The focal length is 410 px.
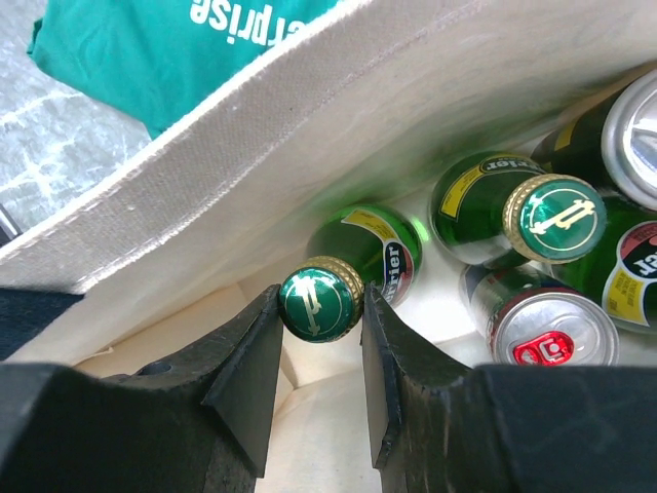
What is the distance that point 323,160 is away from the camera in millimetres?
122

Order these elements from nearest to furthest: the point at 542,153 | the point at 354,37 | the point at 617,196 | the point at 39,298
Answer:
the point at 354,37 → the point at 39,298 → the point at 617,196 → the point at 542,153

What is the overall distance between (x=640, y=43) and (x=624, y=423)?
0.149m

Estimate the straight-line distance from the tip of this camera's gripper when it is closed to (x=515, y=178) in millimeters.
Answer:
94

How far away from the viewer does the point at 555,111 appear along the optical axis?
0.713 ft

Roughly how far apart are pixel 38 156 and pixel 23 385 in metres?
0.431

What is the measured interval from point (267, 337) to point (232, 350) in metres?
0.013

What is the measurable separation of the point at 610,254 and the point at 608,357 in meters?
0.054

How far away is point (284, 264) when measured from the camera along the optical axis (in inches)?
12.96

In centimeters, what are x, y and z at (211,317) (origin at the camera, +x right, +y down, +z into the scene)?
(-8.7, 5.1, 28.1)

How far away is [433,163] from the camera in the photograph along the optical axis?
0.245m

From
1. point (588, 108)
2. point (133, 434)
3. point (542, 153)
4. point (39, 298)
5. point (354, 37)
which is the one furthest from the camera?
point (542, 153)

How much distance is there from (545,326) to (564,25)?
0.407 ft

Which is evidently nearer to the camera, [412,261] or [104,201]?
[104,201]

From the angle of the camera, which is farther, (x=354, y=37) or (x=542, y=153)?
(x=542, y=153)

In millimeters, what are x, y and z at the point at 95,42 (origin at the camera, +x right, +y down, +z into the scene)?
(-170, -143, 283)

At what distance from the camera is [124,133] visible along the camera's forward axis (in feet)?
1.157

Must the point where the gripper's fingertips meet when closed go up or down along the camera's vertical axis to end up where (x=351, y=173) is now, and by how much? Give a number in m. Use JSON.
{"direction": "up", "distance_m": 0.047}

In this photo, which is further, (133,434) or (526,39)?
(526,39)

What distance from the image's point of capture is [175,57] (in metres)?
0.286

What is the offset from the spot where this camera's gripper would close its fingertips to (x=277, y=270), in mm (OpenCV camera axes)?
(-43, 3, 182)

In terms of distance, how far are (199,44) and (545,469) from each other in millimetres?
318

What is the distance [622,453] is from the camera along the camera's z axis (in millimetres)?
31

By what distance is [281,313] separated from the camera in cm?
12.5

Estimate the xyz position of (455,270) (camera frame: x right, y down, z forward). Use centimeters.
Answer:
(9.1, 2.0, 30.9)

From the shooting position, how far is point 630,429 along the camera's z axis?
0.033 meters

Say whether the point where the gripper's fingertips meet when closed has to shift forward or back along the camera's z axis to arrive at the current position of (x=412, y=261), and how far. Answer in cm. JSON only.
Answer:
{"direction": "forward", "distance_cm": 5.8}
